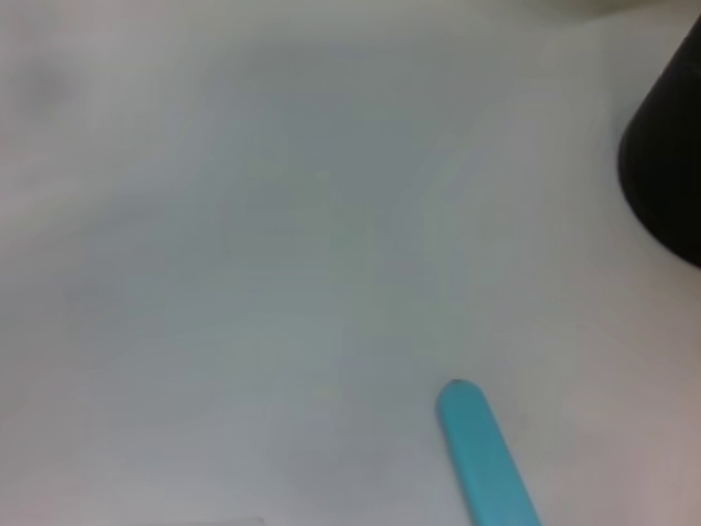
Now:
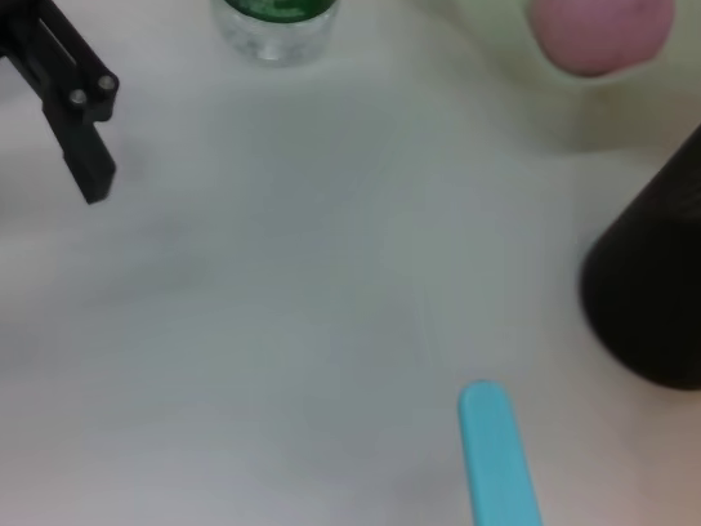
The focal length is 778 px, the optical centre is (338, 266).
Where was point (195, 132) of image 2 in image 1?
[135, 47]
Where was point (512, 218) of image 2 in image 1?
[527, 102]
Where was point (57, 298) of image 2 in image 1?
out of view
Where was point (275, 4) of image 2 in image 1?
out of view
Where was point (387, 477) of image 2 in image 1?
[406, 427]
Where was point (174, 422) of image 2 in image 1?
[141, 390]
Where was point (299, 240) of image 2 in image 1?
[272, 159]
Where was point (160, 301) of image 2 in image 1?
[112, 249]
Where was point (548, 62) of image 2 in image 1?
out of view
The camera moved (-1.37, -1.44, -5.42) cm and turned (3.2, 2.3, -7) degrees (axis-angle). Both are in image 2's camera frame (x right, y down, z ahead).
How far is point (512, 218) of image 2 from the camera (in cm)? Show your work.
Same point in image 1: (527, 102)
Lens distortion: small
With the camera's turn undone = (527, 102) rotated by (-3.2, -2.3, 7) degrees = (508, 170)
Disparity in y = 170 - 218 = -48 px
Pixels from centre = 170 - 266 = -96 px
Depth = (focal length * move down - pixels from centre * move ahead) / disparity = (778 * (-1.44) - (-96) * (-5.42)) / (-48) = (-1120.32 - 520.32) / (-48) = -1640.64 / (-48) = 34.2 cm
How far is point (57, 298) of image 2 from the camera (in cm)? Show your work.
Same point in image 1: out of view, so can't triangulate
Estimated depth ≈ 30.0 cm
